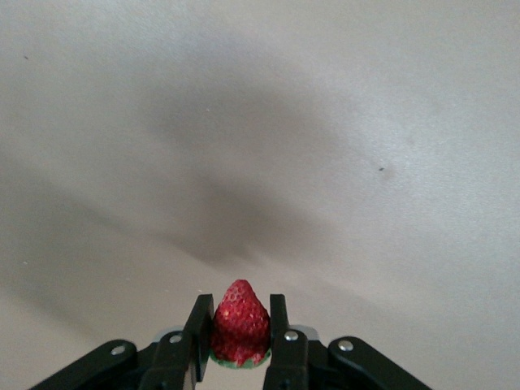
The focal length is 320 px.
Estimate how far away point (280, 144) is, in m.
0.20
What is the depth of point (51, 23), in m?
0.20
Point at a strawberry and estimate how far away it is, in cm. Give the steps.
Pixel: (240, 332)
Edges: (240, 279), (240, 366)
Apparent size = 366 - 279 = 87 px
Physical size ≈ 3.8 cm
Depth = focal length × physical size / apparent size = 320 × 3.8 / 87 = 14.0 cm
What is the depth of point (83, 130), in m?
0.21
